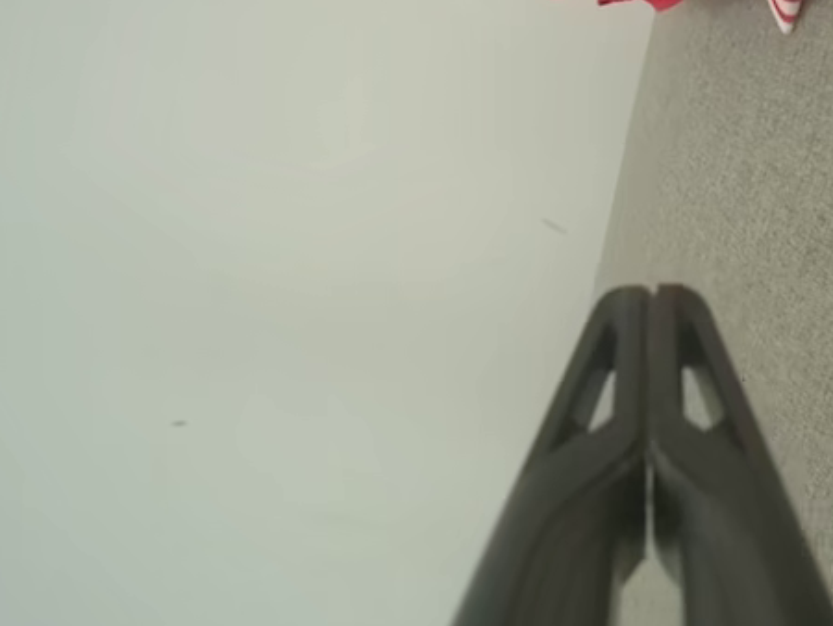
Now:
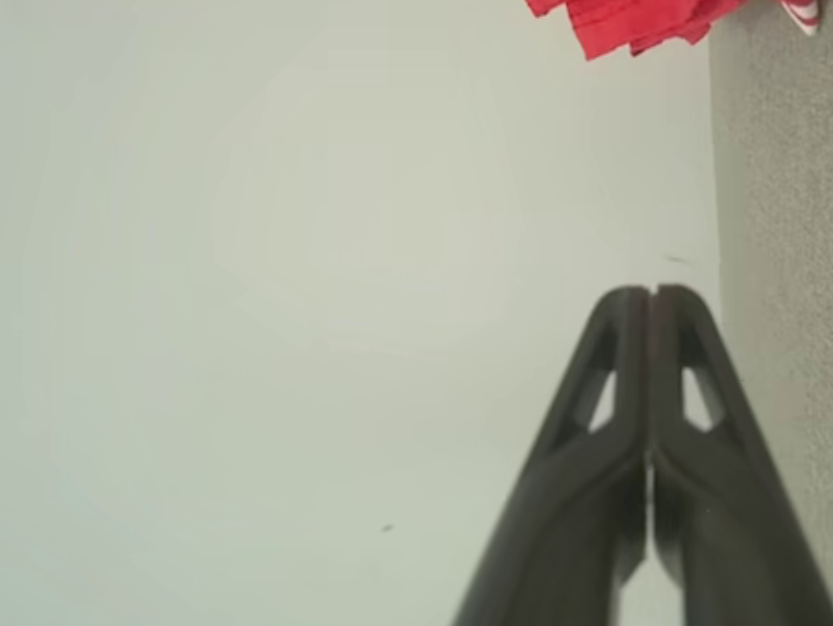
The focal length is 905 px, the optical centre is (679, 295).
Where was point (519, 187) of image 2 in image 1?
[429, 103]
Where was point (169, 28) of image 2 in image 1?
out of view
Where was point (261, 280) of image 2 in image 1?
[125, 115]
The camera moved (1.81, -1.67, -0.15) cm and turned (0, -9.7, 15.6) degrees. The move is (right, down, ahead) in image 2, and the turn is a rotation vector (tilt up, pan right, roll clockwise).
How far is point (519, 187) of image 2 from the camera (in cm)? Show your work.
Match in image 1: (429, 103)
Lens distortion: small
With the camera's turn undone = (429, 103) rotated by (0, 9.7, -15.6) degrees = (546, 161)
Disparity in x = 546 - 519 = 27 px
Pixels from centre = 546 - 679 = -133 px
Depth = (focal length × move right - pixels from centre × move ahead) / disparity = (905 × 1.81 - (-133) × (-0.15)) / 27 = (1638.05 - 19.95) / 27 = 1618.1 / 27 = 59.9 cm
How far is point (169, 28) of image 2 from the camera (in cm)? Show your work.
Match in image 1: out of view, so can't triangulate
Depth ≈ 52.4 cm
